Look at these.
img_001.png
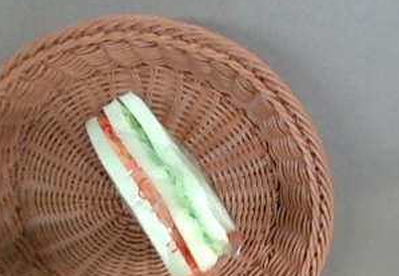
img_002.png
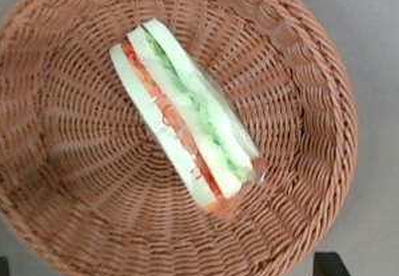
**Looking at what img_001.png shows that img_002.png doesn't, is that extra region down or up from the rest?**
Up

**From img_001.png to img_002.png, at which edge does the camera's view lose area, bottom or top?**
Top

